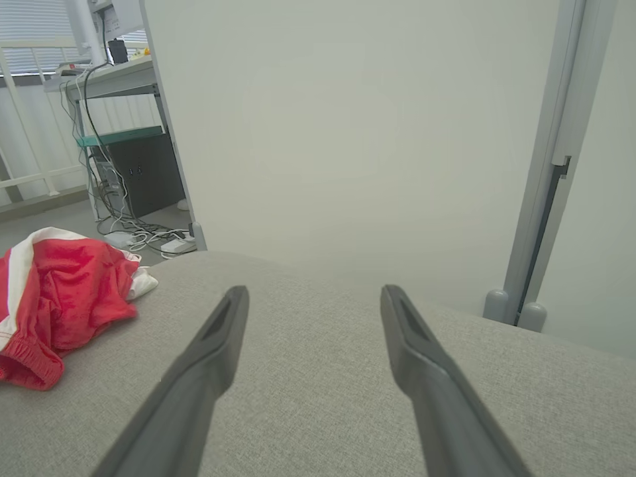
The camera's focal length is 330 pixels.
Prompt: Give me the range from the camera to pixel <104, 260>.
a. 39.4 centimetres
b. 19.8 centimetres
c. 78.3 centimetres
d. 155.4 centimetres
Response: a

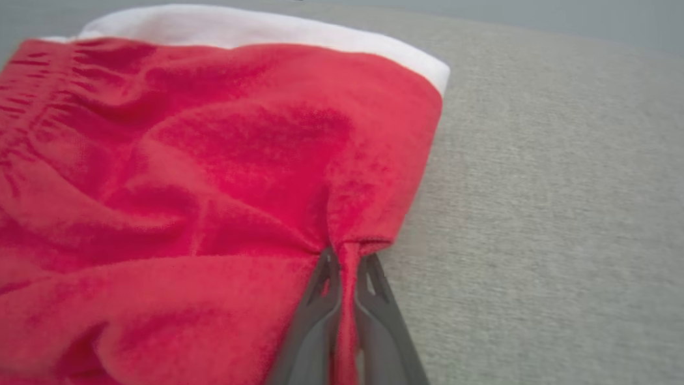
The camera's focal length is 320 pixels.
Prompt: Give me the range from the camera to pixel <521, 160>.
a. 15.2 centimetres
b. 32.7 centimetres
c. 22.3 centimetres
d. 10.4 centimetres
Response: a

